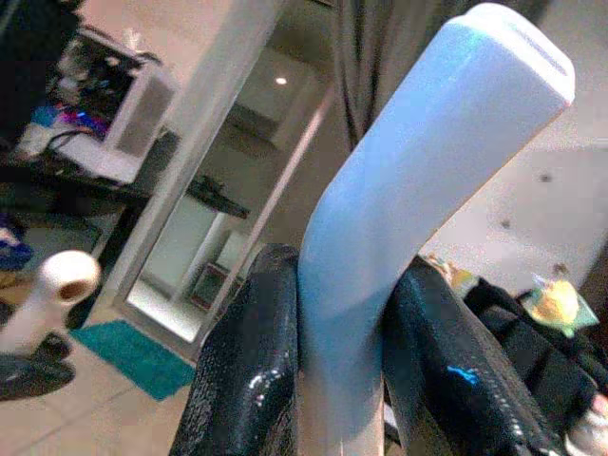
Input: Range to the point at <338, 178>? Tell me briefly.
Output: 2.7 inches or so.
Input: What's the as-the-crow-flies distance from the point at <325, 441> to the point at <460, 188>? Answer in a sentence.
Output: I'd say 2.5 inches.
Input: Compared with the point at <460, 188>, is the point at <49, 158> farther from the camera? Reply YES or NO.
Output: YES
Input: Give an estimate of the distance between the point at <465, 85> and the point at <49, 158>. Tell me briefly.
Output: ~46.0 inches
